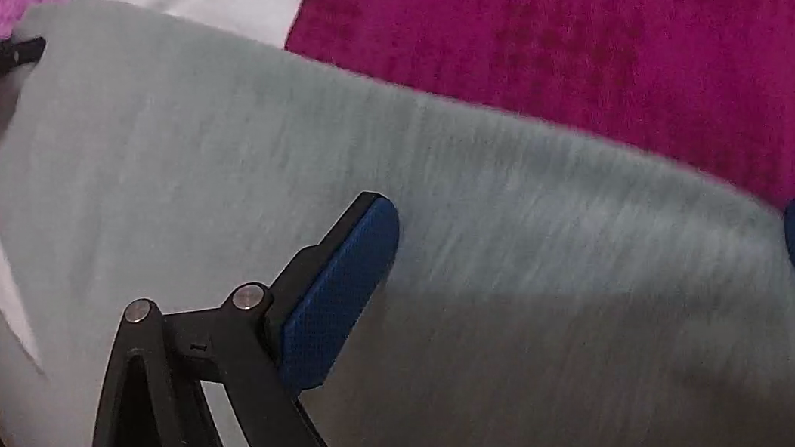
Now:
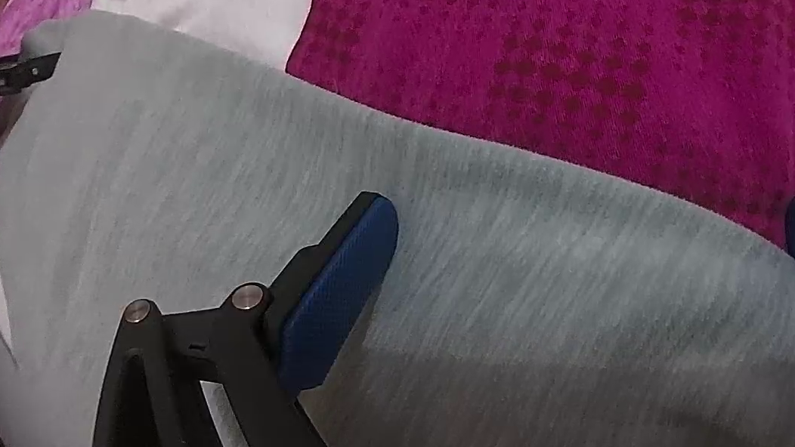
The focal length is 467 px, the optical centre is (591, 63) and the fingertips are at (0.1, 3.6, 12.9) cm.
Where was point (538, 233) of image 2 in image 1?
[548, 199]
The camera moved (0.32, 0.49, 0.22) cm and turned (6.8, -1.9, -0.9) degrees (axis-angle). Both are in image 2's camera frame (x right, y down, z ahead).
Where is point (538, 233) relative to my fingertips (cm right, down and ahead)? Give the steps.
In image 1: (548, 199)
Lens distortion: too large to triangulate
Depth by eye: about 8.2 cm
Right of the camera = (x - centre x) * depth / focal length = (538 - 591) * 8.2 / 467 = -0.9 cm
Down from the camera = (y - centre y) * depth / focal length = (233 - 63) * 8.2 / 467 = 3.0 cm
Offset = (right, down, depth) - fingertips = (-0.9, 3.0, 8.2) - (0.1, 3.6, 12.9) = (-1.0, -0.6, -4.7) cm
Between the fingers? maybe
